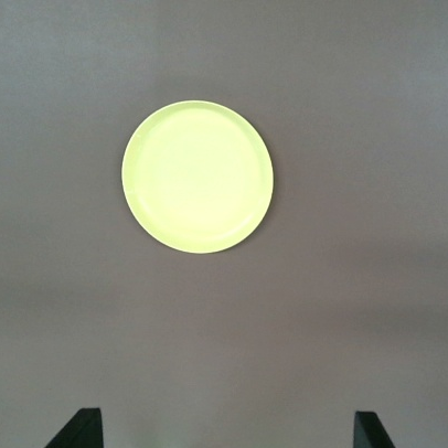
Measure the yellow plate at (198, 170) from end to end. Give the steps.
True size ≈ 18.5 cm
Opposite edges: (196, 100), (196, 252)
Size in pixels = 252 - 100 = 152 px
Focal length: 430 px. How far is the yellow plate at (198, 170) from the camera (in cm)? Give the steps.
Distance from the camera = focal length * true size / size in pixels = 430 * 18.5 / 152 = 52.3 cm
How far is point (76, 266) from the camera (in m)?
0.574
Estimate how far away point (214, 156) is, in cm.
52.6
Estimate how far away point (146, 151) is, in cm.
52.1
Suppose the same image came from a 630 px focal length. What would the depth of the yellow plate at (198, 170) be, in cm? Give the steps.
Distance from the camera = focal length * true size / size in pixels = 630 * 18.5 / 152 = 76.7 cm
